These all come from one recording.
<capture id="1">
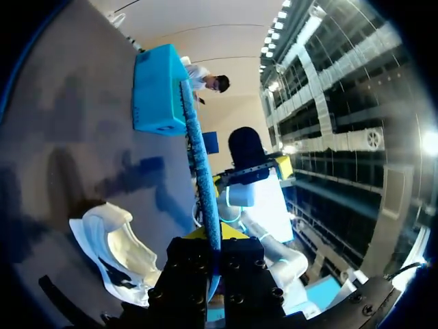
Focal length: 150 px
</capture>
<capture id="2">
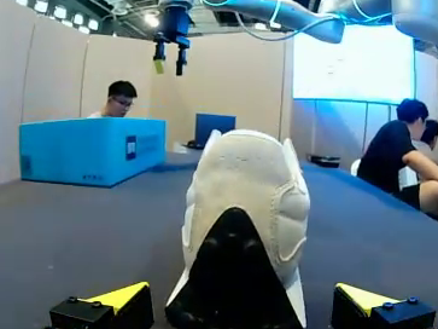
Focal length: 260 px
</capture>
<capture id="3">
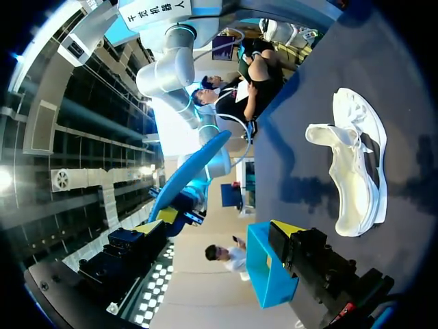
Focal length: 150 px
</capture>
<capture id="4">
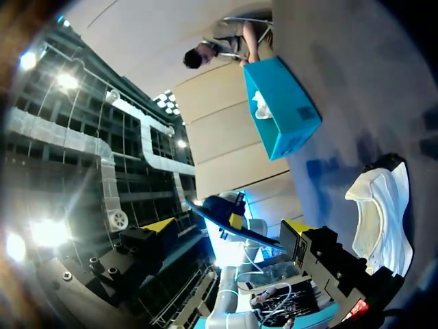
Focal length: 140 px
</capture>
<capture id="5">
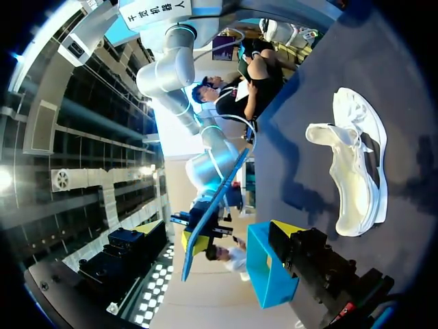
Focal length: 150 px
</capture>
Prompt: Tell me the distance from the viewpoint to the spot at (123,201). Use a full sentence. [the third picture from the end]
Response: Seen from the camera, the spot at (123,201) lies at a depth of 476.7 cm.

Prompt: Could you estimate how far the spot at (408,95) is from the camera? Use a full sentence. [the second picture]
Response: The spot at (408,95) is at a depth of 138.3 cm.

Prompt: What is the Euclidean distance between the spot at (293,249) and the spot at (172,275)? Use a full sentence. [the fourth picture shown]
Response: The estimated distance from the spot at (172,275) to the spot at (293,249) is 574.6 cm.

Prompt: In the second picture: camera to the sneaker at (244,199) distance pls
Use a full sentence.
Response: The scene depth at the sneaker at (244,199) is 12.0 cm.

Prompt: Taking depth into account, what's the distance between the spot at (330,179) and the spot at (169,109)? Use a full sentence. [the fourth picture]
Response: Going straight from the spot at (330,179) to the spot at (169,109) covers 660.2 cm.

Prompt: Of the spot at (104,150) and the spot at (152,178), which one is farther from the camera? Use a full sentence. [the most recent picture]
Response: Comparing the spot at (104,150) and the spot at (152,178), the more distant object is the spot at (152,178).

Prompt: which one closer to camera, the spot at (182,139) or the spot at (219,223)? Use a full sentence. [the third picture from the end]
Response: Of the spot at (219,223) and the spot at (182,139), the one nearer the lens is the spot at (182,139).

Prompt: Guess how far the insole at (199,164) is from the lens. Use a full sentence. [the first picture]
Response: The estimated depth of the insole at (199,164) from the camera is 7.7 cm.

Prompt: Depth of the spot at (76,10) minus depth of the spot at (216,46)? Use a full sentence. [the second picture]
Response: The spot at (76,10) is more remote from the camera than the spot at (216,46) by 197.6 cm.

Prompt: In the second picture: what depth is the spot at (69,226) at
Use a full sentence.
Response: The spot at (69,226) has a depth from the camera of 28.4 cm.

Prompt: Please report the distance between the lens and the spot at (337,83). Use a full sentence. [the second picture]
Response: The spot at (337,83) has a depth from the camera of 181.9 cm.

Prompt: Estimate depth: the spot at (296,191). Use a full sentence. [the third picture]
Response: The camera sees the spot at (296,191) at a depth of 49.4 cm.

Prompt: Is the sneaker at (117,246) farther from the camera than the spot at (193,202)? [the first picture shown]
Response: nope

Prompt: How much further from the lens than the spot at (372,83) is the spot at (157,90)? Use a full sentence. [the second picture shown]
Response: Measured from the camera, the spot at (157,90) sits behind the spot at (372,83) by 111.9 cm.

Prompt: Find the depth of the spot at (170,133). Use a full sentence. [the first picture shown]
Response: Looking through the camera, the spot at (170,133) is about 60.8 cm away.

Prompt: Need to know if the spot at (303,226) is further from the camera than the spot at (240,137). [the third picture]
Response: nope

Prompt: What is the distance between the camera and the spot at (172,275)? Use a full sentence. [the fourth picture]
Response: The spot at (172,275) sits 384.1 cm from the camera.

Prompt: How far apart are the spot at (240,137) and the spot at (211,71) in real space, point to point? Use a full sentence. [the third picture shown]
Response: From the spot at (240,137) to the spot at (211,71) it is 129.7 cm.

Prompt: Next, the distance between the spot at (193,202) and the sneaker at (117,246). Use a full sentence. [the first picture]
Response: From the spot at (193,202) to the sneaker at (117,246) it is 88.2 cm.

